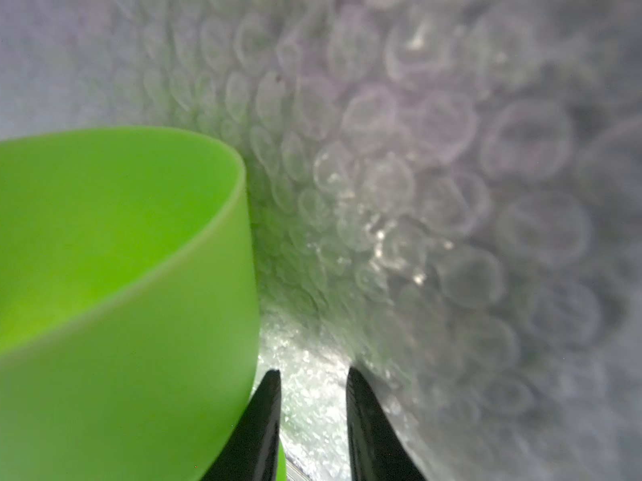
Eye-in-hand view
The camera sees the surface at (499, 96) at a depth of 4.0 centimetres.
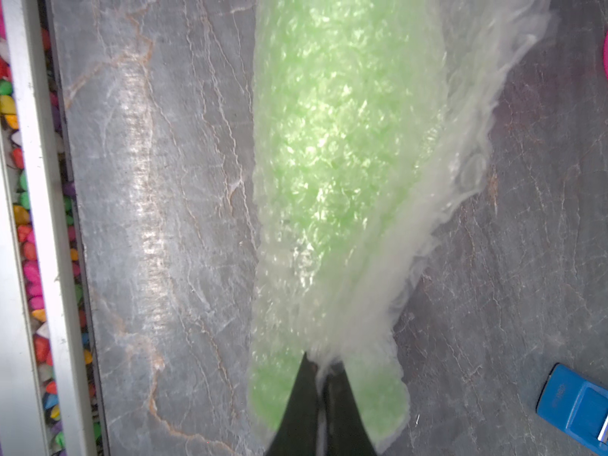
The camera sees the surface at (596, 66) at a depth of 22.2 centimetres.
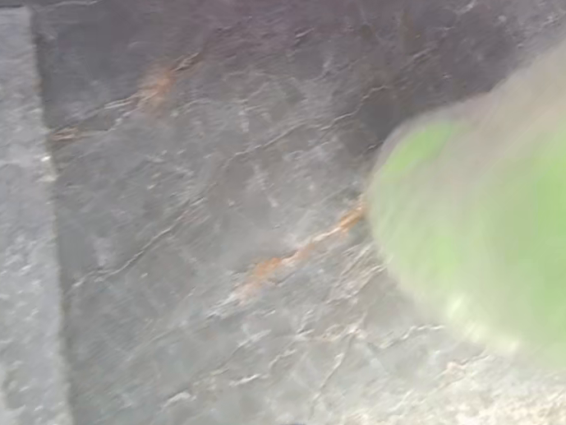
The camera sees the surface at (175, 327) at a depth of 29.4 centimetres.
